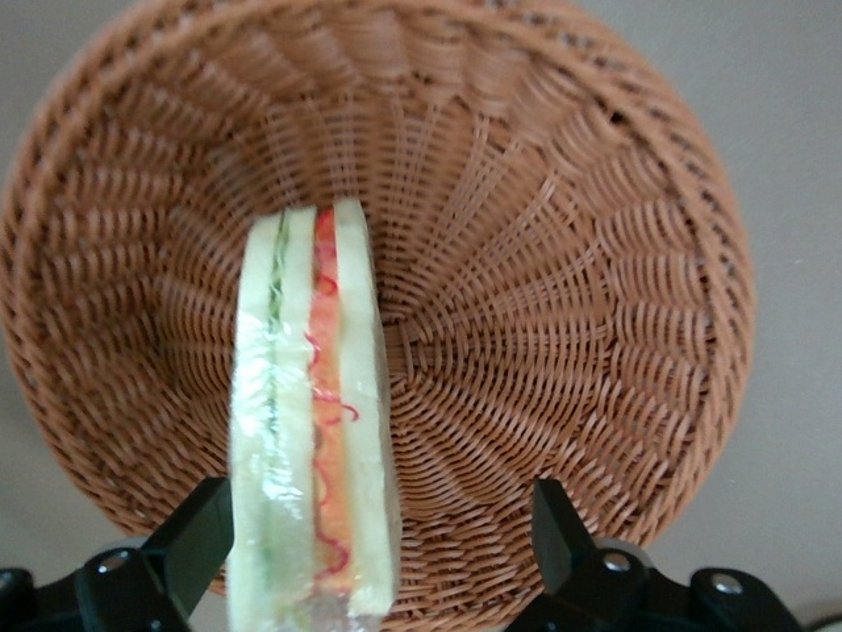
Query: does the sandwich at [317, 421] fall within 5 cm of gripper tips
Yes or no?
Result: yes
